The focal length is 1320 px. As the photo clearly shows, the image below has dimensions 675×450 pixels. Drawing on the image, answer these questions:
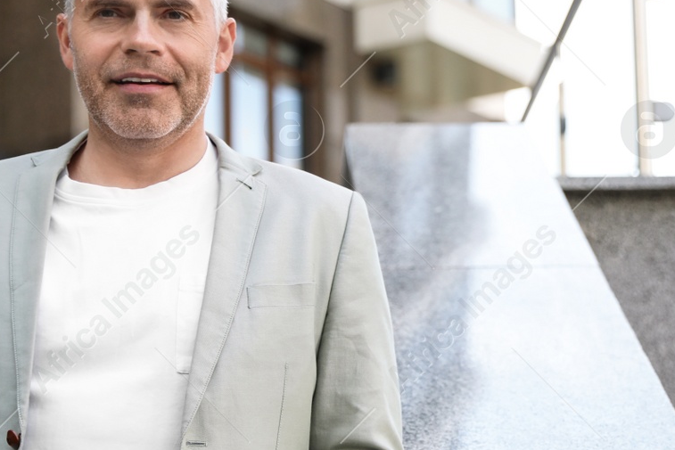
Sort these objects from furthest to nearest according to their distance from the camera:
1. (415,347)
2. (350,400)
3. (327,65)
(327,65)
(415,347)
(350,400)

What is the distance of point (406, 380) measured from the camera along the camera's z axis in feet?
9.06

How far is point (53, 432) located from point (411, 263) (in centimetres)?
162

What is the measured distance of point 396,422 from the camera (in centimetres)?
192

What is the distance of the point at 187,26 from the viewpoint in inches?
80.9

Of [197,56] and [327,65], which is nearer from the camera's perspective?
[197,56]

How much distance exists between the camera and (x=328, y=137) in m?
15.3

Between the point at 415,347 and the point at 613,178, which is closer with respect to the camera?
the point at 415,347

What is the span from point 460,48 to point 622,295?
1188cm

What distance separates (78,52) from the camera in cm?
209

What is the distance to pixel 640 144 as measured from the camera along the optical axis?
16.4 feet

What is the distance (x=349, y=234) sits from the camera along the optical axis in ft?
6.65

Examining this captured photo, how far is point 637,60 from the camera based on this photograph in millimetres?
5223

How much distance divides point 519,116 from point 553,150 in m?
1.21

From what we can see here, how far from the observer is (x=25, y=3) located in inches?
482

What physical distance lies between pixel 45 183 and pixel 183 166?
0.21 m

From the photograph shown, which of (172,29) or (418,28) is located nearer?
(172,29)

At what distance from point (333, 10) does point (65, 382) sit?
44.5ft

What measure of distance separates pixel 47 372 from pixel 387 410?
0.50 meters

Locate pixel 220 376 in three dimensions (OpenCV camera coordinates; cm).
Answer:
(-16, 21, 186)

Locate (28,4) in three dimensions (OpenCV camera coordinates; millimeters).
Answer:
(-2727, -1945, 12224)

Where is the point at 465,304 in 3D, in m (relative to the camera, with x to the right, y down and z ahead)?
(0.30, 0.19, 3.13)

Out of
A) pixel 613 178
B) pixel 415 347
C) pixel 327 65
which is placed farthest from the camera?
pixel 327 65
